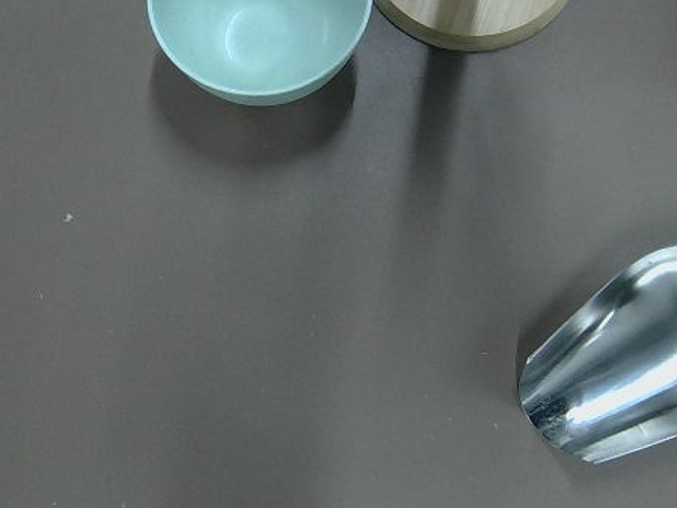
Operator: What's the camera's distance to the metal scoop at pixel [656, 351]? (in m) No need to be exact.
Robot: 0.40 m.
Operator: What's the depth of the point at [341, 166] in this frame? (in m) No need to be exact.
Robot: 0.45 m.
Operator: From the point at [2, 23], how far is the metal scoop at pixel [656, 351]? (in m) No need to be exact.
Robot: 0.47 m.
